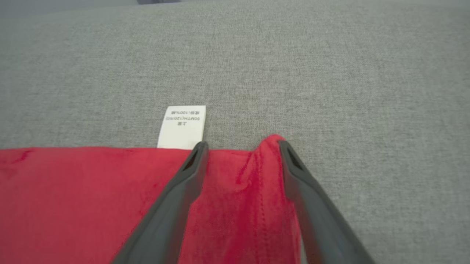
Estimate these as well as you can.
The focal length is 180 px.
Question: For the white label, the stationary target, which direction must the red garment located at x=80, y=191 be moved horizontally in the image? Answer in JSON.
Answer: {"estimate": "right"}

Question: Take the red garment located at x=80, y=191 as the reference point: in the frame, is the white label up or down from it? Answer in JSON.
Answer: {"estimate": "up"}

Question: Is the white label less than 40 mm wide from edge to edge? Answer in JSON.
Answer: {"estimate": true}

